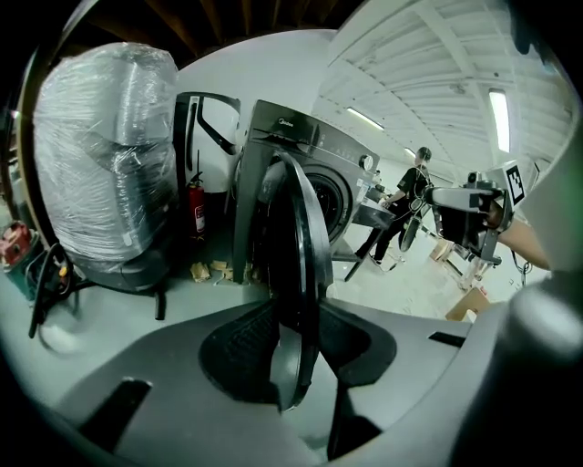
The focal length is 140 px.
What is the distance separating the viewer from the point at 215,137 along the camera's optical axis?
845 millimetres

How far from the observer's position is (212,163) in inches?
36.91

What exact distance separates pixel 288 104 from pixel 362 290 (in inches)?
86.28

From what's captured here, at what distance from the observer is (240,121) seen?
3.623 feet

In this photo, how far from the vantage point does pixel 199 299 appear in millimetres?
580

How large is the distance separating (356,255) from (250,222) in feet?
3.590

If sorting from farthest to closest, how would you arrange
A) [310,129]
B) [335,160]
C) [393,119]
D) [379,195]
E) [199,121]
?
[379,195], [393,119], [199,121], [335,160], [310,129]

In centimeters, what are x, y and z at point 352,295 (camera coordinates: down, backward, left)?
(64.8, -126.3, -60.2)

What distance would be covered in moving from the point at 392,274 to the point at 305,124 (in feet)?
7.260

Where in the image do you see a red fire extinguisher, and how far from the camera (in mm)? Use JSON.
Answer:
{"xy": [198, 215], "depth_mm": 767}

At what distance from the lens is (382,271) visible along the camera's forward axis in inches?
68.30

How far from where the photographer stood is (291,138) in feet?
1.271

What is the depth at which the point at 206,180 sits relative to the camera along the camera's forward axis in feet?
3.211

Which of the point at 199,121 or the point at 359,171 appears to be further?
the point at 199,121

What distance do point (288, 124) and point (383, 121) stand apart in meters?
4.482

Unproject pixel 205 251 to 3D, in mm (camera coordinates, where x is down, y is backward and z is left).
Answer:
(126, -815, 576)

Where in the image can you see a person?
[414,196]

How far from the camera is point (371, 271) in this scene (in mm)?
1671

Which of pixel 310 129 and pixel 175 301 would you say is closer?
pixel 310 129
